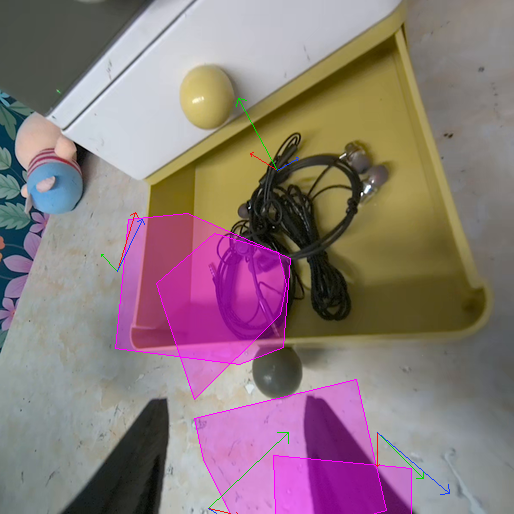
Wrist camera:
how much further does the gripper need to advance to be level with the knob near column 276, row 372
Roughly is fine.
5cm
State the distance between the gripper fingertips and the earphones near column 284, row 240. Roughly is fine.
14cm
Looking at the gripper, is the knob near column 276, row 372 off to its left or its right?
right
